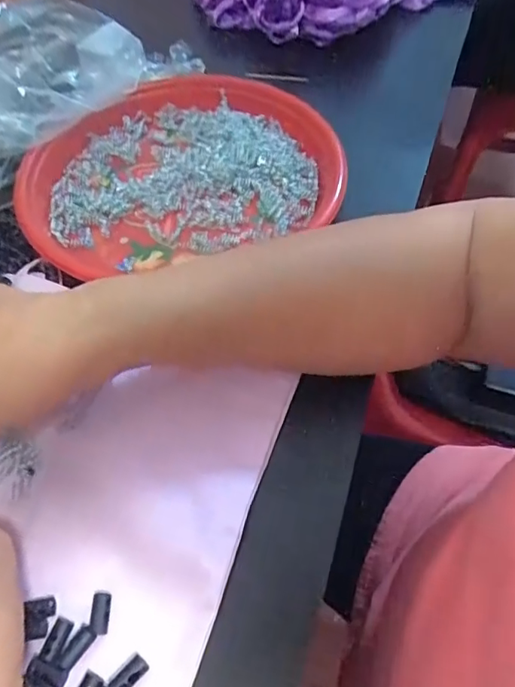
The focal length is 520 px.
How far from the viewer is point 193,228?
0.385 meters

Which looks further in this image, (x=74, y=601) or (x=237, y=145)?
(x=237, y=145)

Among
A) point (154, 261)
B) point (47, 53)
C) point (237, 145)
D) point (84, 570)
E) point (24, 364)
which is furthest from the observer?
point (47, 53)

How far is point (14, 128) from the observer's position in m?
0.395

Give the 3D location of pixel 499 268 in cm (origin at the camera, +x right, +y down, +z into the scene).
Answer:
(12.7, -3.9, 28.1)

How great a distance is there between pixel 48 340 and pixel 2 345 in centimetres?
2.0

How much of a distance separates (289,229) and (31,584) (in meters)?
0.278

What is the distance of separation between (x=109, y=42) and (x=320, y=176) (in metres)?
0.213

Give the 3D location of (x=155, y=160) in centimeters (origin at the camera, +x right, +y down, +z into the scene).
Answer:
(-8.3, -14.8, 42.9)

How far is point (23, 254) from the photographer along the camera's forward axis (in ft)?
1.264

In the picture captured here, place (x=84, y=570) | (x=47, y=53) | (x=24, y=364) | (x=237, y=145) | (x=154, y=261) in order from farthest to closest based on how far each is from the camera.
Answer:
(x=47, y=53)
(x=237, y=145)
(x=154, y=261)
(x=84, y=570)
(x=24, y=364)

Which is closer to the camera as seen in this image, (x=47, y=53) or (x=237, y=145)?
(x=237, y=145)

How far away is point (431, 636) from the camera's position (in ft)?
0.877

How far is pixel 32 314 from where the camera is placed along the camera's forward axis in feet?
0.812

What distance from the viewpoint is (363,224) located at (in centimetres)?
30.2

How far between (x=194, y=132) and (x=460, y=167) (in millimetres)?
980

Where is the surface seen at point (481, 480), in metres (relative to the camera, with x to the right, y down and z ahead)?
(0.189, 0.117, 0.441)

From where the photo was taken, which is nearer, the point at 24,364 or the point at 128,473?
the point at 24,364

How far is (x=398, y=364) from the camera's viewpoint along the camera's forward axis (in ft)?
1.002

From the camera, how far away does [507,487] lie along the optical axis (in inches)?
10.45

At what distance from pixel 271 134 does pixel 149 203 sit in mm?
116

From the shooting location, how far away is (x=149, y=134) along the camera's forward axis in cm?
45.1

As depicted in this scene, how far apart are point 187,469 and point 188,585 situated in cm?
5.8
